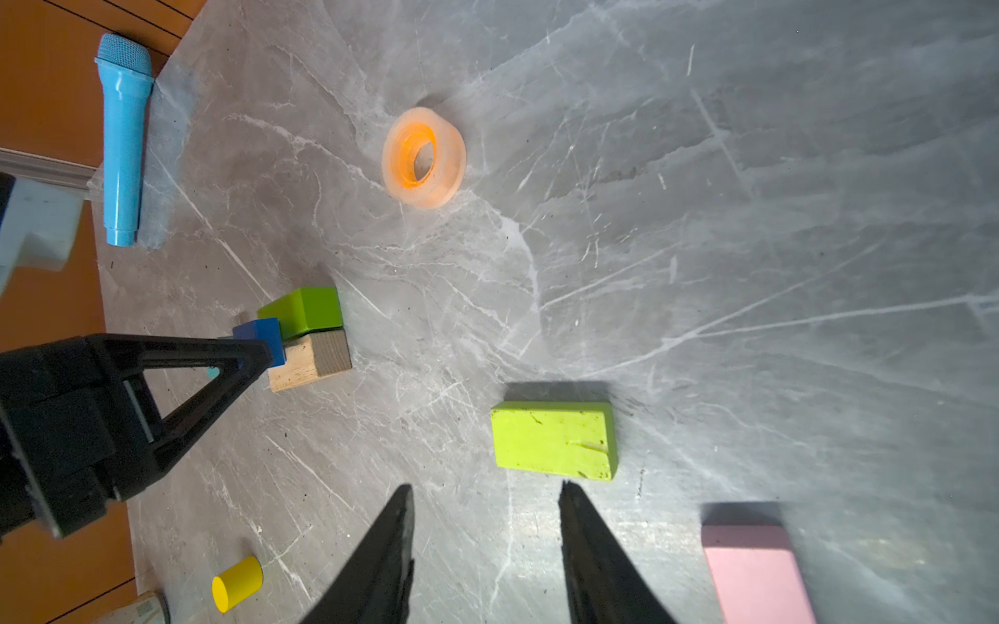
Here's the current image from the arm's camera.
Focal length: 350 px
From the end effector fingertips to the tan brick seen at x=308, y=362 it is 19 centimetres.
The along-axis distance from the fingertips to the loose lime green brick seen at x=554, y=440 works out to 6 centimetres.
With respect to the gripper tips, the lateral displacement of the loose lime green brick seen at x=554, y=440 is 3 centimetres right.
